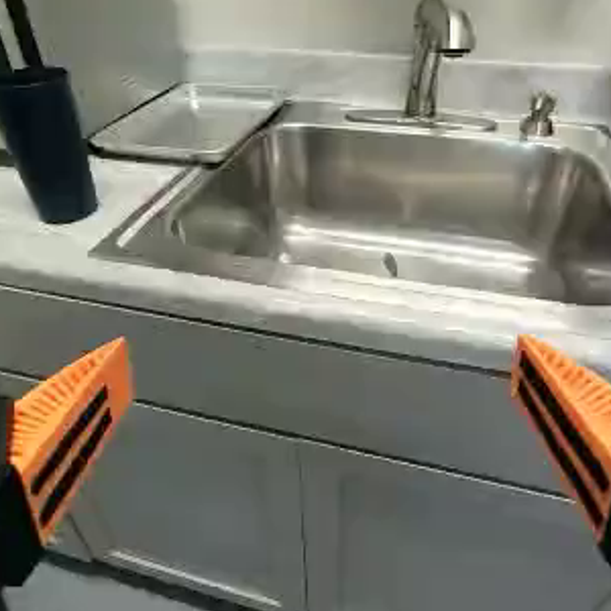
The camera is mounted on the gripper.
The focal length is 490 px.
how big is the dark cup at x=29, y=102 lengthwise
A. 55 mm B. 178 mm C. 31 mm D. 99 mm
B
